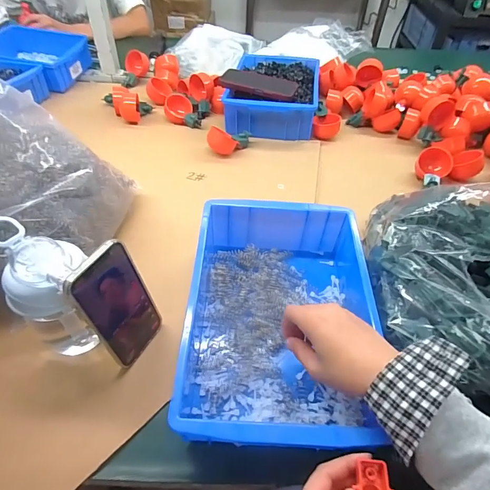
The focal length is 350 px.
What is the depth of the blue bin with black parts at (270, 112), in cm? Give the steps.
Edges: (222, 97), (318, 97)
Actual span across the view ≈ 23.5 cm
Span in the image = 318 - 222 = 96 px
Distance = focal length × actual span / span in the image = 350 × 23.5 / 96 = 85.7 cm
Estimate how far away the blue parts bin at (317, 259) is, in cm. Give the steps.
Edges: (276, 202), (276, 445)
Actual span across the view ≈ 29.1 cm
Span in the image = 445 - 202 = 243 px
Distance = focal length × actual span / span in the image = 350 × 29.1 / 243 = 41.9 cm
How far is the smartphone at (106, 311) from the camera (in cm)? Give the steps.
Edges: (86, 260), (149, 343)
Actual span across the view ≈ 11.4 cm
Span in the image = √((149 - 86)² + (343 - 260)²) = 104 px
Distance = focal length × actual span / span in the image = 350 × 11.4 / 104 = 38.4 cm
